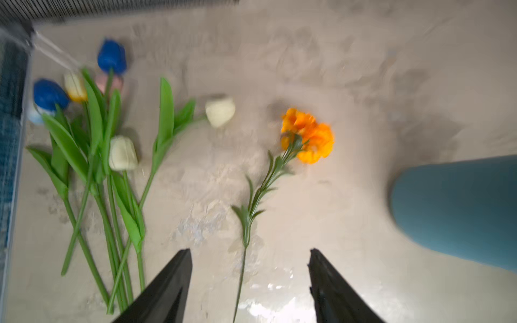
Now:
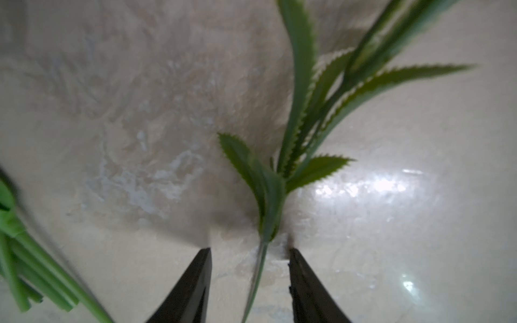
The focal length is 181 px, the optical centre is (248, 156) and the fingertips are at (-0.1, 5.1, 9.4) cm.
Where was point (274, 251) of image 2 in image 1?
[249, 258]
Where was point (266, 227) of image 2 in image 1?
[245, 240]
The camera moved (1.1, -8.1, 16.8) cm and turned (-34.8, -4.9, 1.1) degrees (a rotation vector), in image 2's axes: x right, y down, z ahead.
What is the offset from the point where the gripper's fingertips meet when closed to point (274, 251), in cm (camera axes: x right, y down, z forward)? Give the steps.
Same point in image 1: (249, 258)
Lens distortion: small
With the camera's turn undone = (249, 258) rotated by (34.8, 4.9, -1.1) degrees = (265, 139)
Shift in y = 139 - 251 = -112 px
Pixels from centre = 139 - 156 = -17 px
Depth = (focal length × move down - pixels from centre × move ahead) / shift = (181 × (-8.1) - (-17) × 16.8) / (-112) = (-1466.1 - (-285.6)) / (-112) = -1180.5 / (-112) = 10.5 cm
Right of the camera ≈ 1.5 cm
Down from the camera ≈ 5.2 cm
Offset = (right, down, depth) - fingertips = (1.5, 5.2, 10.5) - (-0.1, 5.1, 9.4) = (1.6, 0.1, 1.1) cm
Between the fingers? maybe
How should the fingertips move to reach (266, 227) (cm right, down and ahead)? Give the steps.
Same point in image 1: (245, 240)
Lens distortion: small, but non-square pixels can throw off triangulation
Depth ≈ 8.4 cm
Right of the camera ≈ 0.8 cm
Down from the camera ≈ 3.1 cm
Offset = (right, down, depth) - fingertips = (0.8, 3.1, 8.4) - (-0.1, 5.1, 9.4) = (0.9, -2.0, -1.0) cm
Between the fingers? no
